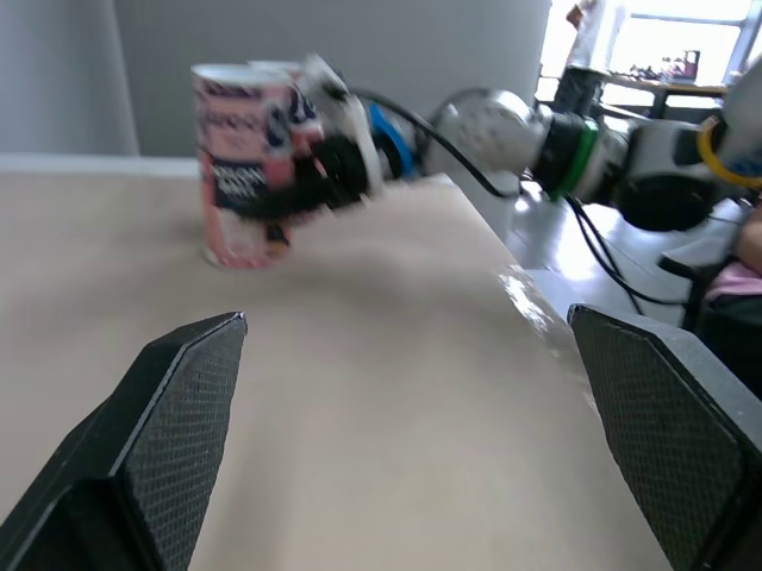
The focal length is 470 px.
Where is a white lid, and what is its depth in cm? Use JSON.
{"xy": [218, 76], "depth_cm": 32.3}
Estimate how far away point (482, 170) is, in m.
0.390
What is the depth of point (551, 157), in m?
0.384
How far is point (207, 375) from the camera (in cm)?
8.0
